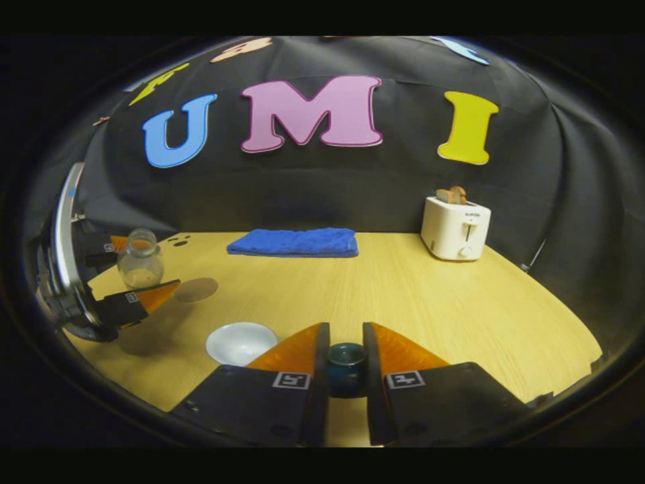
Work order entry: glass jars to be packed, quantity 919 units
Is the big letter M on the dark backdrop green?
No, the letter M is pinkish-purple.
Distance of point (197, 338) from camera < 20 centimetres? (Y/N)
N.
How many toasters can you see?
Just one.
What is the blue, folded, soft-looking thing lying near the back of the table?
It is a folded towel or cloth.
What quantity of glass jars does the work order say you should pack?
The work order says to pack 919 units.
